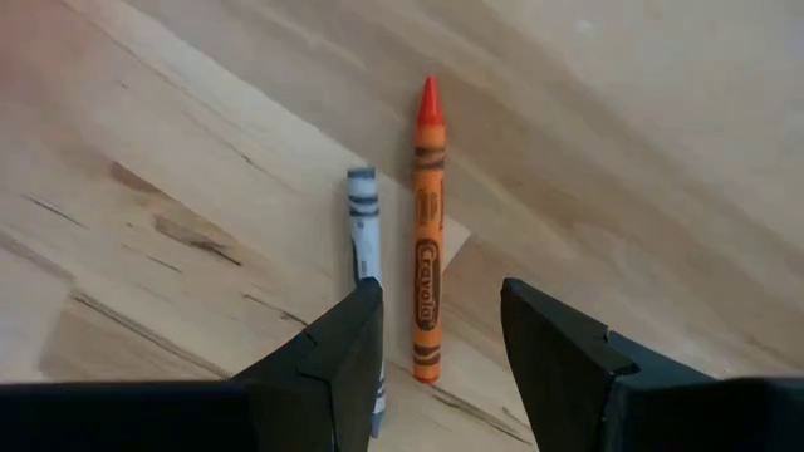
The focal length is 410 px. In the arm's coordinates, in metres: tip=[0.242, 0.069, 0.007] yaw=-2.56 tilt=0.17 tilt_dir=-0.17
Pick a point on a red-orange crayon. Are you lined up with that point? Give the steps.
Red-orange crayon: pixel (429, 234)
Spot straight below the gripper: (451, 271)
Offset right in the image ≈ -0.007 m
Offset up in the image ≈ 0.013 m
Image right, in the arm's axes = (cos(yaw), sin(yaw)) = (cos(-2.56), sin(-2.56)) = (-0.836, -0.549)
Image up, in the arm's axes = (-sin(yaw), cos(yaw)) = (0.549, -0.836)
Move = offset right × image right + offset up × image up = -0.007 × (-0.836, -0.549) + 0.013 × (0.549, -0.836) = (0.013, -0.007) m
Target = tip + move = (0.242, 0.069) + (0.013, -0.007) = (0.255, 0.062) m
Length of the move = √(0.013² + (-0.007)²) = 0.015 m
Lined up (within 0.02 m)? 0.015 < 0.02, so yes
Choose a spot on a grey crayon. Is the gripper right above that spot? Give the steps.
Grey crayon: pixel (364, 234)
Spot straight below the gripper: (451, 271)
Offset right in the image ≈ -0.026 m
Offset up in the image ≈ 0.013 m
Image right, in the arm's axes = (cos(yaw), sin(yaw)) = (cos(-2.56), sin(-2.56)) = (-0.836, -0.549)
Image up, in the arm's axes = (-sin(yaw), cos(yaw)) = (0.549, -0.836)
Move = offset right × image right + offset up × image up = -0.026 × (-0.836, -0.549) + 0.013 × (0.549, -0.836) = (0.029, 0.003) m
Target = tip + move = (0.242, 0.069) + (0.029, 0.003) = (0.271, 0.072) m
Length of the move = √(0.029² + 0.003²) = 0.029 m
Lined up (within 0.02 m)? 0.029 ≥ 0.02, so no
